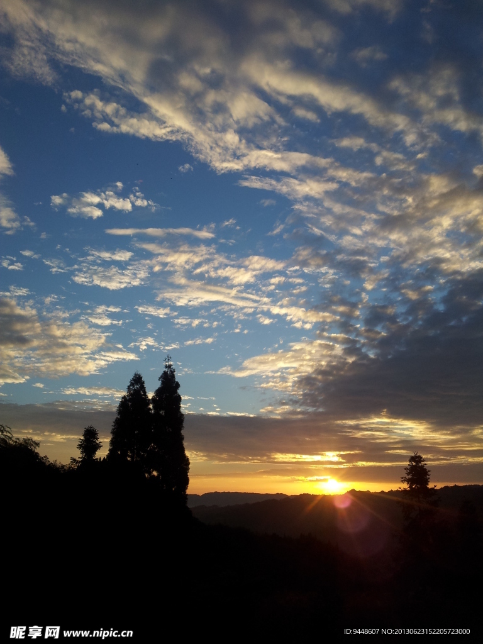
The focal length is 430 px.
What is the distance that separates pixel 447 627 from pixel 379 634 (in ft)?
9.81

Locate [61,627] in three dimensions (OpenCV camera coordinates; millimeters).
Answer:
(-5563, 9447, 13195)

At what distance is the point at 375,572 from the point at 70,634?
25028mm

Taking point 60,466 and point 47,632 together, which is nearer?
point 47,632

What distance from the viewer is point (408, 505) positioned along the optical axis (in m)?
47.1

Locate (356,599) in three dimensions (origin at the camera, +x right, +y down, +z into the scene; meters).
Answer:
(5.21, 12.61, 19.41)

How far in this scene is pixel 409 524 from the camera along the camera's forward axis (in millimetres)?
46156

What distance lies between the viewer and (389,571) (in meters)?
35.8

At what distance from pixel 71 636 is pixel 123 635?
1.61m

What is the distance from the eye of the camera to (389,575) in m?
33.0

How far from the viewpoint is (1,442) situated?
84.8ft

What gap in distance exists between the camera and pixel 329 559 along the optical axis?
29.1 metres

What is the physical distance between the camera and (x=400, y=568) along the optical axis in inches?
1564

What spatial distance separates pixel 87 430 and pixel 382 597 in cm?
2712

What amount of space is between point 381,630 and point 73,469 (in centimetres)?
1713

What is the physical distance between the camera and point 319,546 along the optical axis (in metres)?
31.6

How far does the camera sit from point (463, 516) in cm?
5100

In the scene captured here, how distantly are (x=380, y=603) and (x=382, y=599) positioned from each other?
1365mm

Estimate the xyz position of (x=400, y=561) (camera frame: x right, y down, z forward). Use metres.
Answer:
(16.09, 24.21, 43.12)
